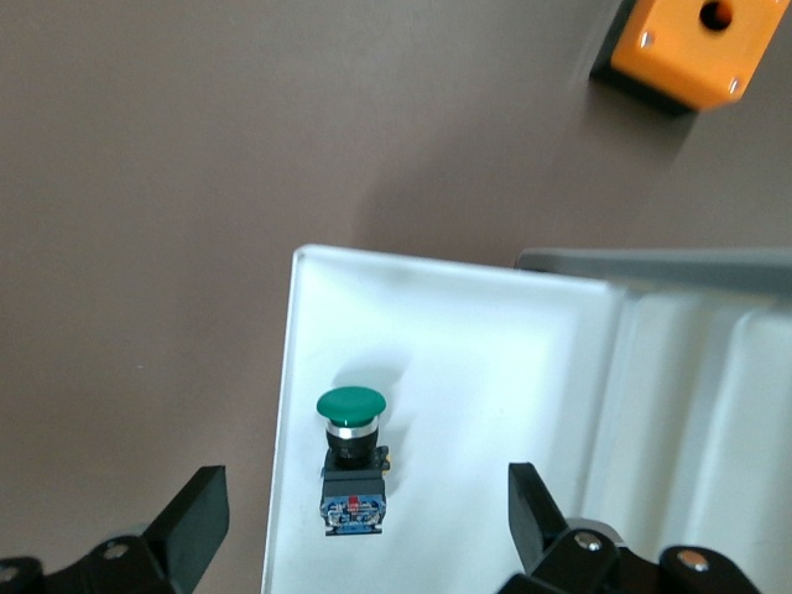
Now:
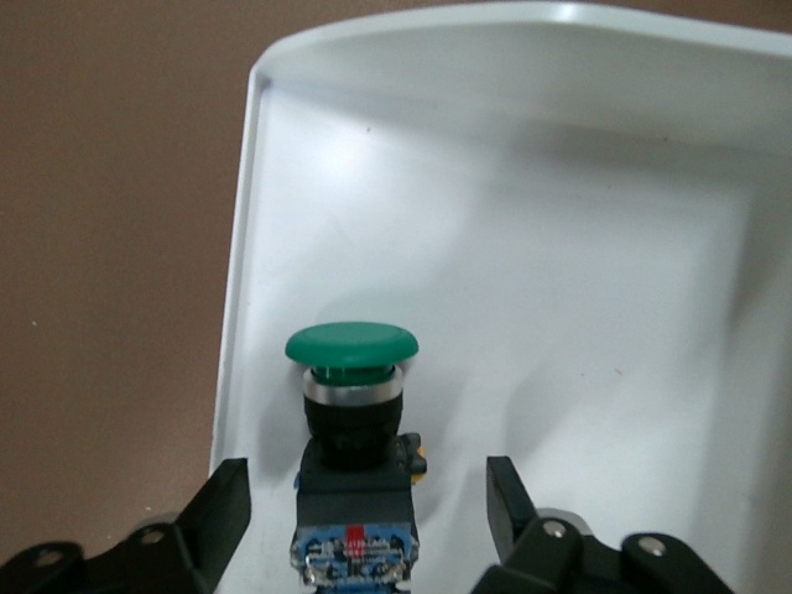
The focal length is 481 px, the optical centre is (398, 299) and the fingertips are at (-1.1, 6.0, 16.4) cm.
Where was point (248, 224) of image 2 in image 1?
[293, 332]
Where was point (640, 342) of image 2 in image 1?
[513, 398]
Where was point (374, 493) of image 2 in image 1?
[362, 480]
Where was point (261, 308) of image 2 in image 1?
[300, 378]
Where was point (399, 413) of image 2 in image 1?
[376, 438]
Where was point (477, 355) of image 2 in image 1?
[420, 405]
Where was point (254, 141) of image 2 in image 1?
[296, 287]
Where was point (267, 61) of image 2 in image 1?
[304, 249]
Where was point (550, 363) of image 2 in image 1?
[462, 407]
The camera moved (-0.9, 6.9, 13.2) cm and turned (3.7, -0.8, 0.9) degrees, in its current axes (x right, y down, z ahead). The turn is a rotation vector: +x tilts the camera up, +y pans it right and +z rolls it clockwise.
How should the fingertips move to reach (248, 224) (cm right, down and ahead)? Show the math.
In image 1: (293, 332)
Lens distortion: small
Without the rotation = (293, 332) rotated by (-3.7, 0.8, -0.9) degrees = (300, 365)
Shift in y = 365 − 224 = 141 px
Pixels from centre = 365 − 299 = 66 px
Depth = (focal length × move down − pixels from centre × move ahead) / shift = (481 × 6.9 − 66 × 13.2) / 141 = (3318.9 − 871.2) / 141 = 2447.7 / 141 = 17.4 cm
Right of the camera = (x − centre x) × depth / focal length = (248 − 398) × 17.4 / 481 = -5.4 cm
Down from the camera = (y − centre y) × depth / focal length = (224 − 299) × 17.4 / 481 = -2.7 cm
From the fingertips = (right, down, depth) − fingertips = (-5.4, -2.7, 17.4) − (-1.1, 6.0, 16.4) = (-4.3, -8.7, 1.0) cm
Is that point where the fingertips would close? no
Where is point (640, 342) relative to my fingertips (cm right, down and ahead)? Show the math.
In image 1: (513, 398)
Lens distortion: small
Without the rotation = (513, 398) rotated by (-3.7, 0.8, -0.9) degrees = (524, 429)
Shift in x = 524 − 640 = -116 px
Pixels from centre = 524 − 398 = 126 px
Depth = (focal length × move right − pixels from centre × move ahead) / shift = (481 × (-0.9) − 126 × 13.2) / (-116) = (-432.9 − 1663.2) / (-116) = -2096.1 / (-116) = 18.1 cm
Right of the camera = (x − centre x) × depth / focal length = (640 − 398) × 18.1 / 481 = 9.1 cm
Down from the camera = (y − centre y) × depth / focal length = (342 − 299) × 18.1 / 481 = 1.6 cm
From the fingertips = (right, down, depth) − fingertips = (9.1, 1.6, 18.1) − (-1.1, 6.0, 16.4) = (10.2, -4.4, 1.7) cm
Is that point where the fingertips would close? no
